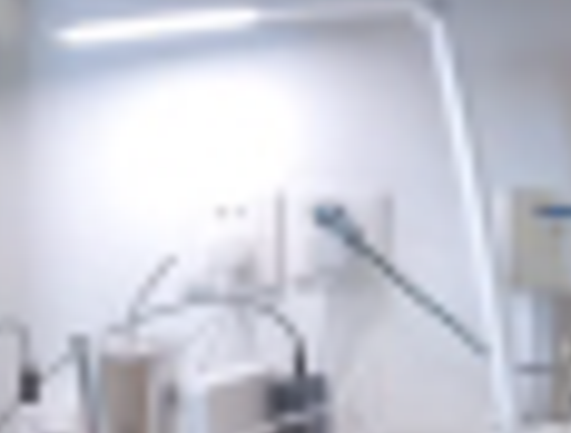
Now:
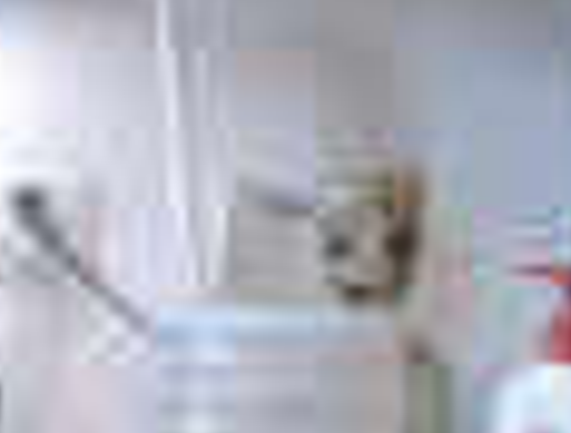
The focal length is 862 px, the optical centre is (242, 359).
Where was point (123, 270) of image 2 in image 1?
[422, 272]
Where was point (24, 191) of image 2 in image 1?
[323, 207]
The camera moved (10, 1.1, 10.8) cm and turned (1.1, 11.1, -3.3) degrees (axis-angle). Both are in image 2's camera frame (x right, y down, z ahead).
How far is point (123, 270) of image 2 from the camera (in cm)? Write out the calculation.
Same point in image 1: (422, 272)
Lens distortion: small
With the camera's turn undone = (422, 272) rotated by (-1.1, -11.1, 3.3) degrees = (256, 296)
Disparity in x = 256 - 123 = 133 px
Pixels from centre = 256 - 242 = 14 px
Depth = (focal length * move right - pixels from centre * move ahead) / disparity = (862 * 10 - 14 * 10.8) / 133 = (8620 - 151.2) / 133 = 8468.8 / 133 = 63.7 cm
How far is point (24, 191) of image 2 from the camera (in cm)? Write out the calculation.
Same point in image 1: (323, 207)
Lens distortion: too large to triangulate
Depth ≈ 62.1 cm
